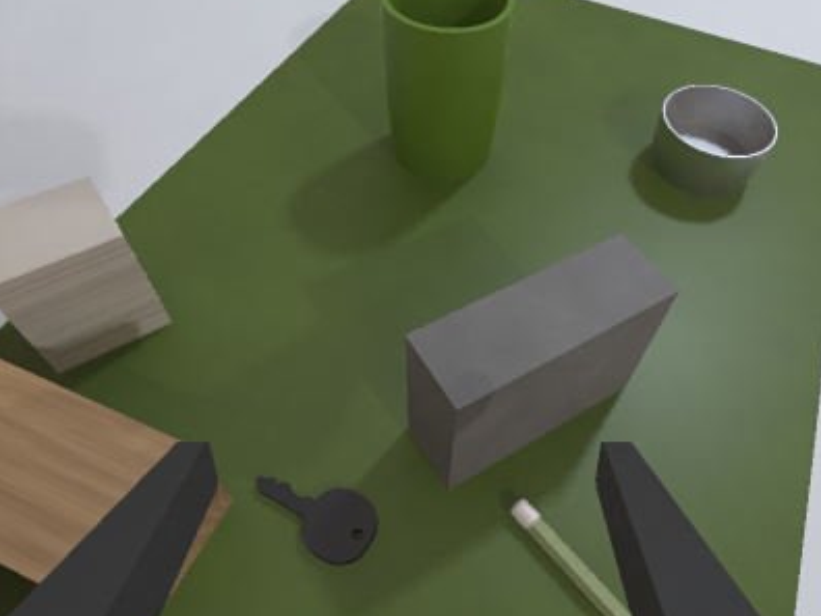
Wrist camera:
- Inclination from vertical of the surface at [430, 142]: 3 degrees
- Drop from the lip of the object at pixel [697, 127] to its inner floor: 23 millimeters
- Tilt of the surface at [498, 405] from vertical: 0 degrees
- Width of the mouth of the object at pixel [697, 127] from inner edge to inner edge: 56 millimeters
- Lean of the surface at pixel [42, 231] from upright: 90 degrees
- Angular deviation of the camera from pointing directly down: 37 degrees
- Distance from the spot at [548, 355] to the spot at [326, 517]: 98 millimeters
